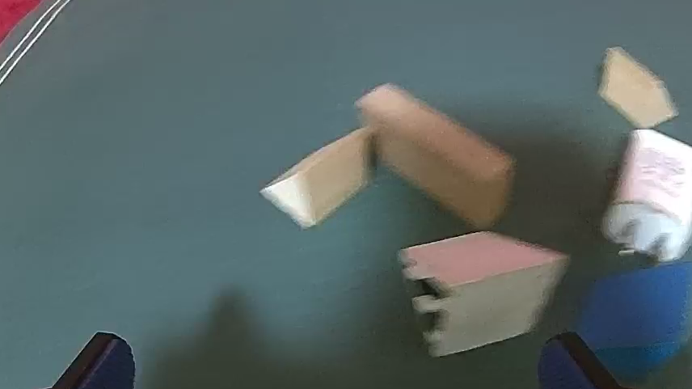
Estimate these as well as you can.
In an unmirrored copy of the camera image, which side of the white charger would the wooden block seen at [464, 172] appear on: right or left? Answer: left
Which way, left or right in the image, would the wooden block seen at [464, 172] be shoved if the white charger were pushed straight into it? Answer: left
